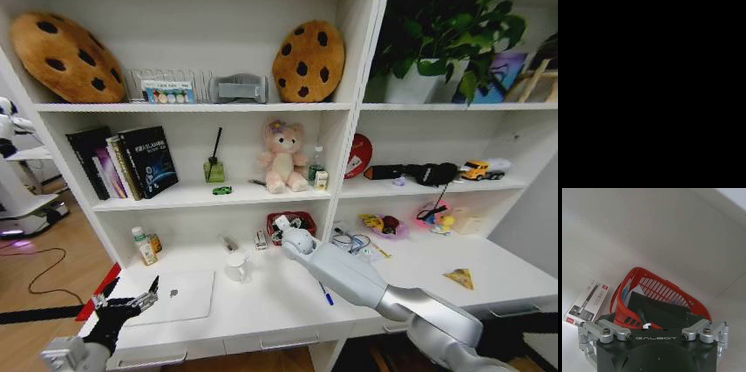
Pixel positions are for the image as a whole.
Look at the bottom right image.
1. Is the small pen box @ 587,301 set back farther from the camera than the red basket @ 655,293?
No.
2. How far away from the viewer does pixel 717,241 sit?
Approximately 359 millimetres.
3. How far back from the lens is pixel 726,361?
The camera is 306 millimetres from pixel 726,361.
